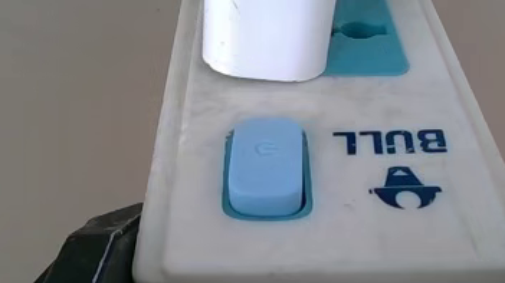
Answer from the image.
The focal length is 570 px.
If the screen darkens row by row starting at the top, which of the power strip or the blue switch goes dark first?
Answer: the blue switch
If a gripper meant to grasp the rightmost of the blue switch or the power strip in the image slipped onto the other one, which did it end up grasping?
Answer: the blue switch
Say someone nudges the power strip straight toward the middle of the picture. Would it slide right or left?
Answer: left
